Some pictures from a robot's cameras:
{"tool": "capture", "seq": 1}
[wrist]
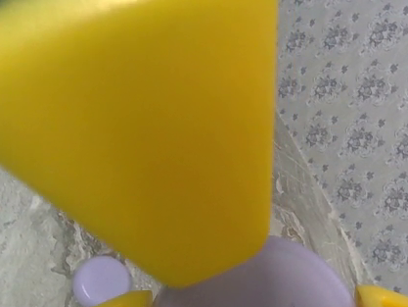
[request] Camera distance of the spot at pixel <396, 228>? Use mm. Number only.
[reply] 565
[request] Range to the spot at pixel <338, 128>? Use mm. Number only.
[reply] 646
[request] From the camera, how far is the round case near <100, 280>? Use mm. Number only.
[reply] 342
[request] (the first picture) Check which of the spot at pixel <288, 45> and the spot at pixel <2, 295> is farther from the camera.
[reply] spot at pixel <288, 45>
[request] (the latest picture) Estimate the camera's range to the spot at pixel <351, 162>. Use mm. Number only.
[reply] 625
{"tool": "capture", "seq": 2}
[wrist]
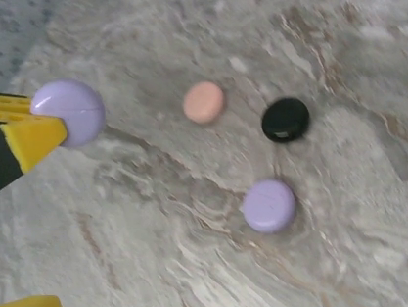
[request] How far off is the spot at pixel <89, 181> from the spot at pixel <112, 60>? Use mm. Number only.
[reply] 192
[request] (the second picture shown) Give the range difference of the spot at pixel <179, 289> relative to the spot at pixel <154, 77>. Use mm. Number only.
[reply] -150
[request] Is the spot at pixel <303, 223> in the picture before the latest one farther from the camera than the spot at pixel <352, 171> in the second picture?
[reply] yes
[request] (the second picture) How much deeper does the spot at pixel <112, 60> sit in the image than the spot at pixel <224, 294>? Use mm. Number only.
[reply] 237
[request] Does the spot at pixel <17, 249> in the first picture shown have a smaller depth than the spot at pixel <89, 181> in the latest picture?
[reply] yes
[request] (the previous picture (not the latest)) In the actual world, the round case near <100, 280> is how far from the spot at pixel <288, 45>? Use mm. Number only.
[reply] 562
